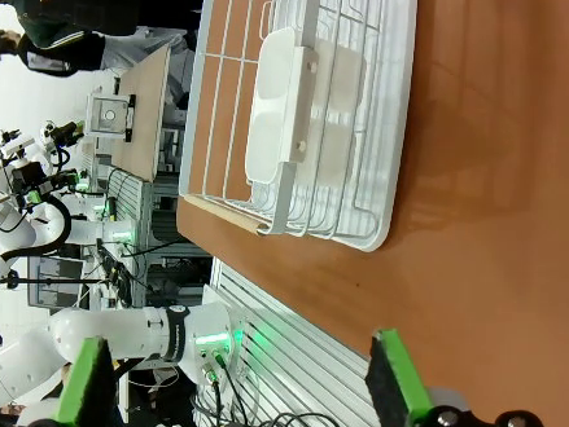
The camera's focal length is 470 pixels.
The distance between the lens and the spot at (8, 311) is 2.791 m.
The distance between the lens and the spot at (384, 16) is 0.499 m.
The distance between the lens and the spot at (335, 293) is 0.595 m.
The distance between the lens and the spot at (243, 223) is 0.516 m.
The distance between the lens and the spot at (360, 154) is 0.497 m.
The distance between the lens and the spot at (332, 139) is 0.455 m.
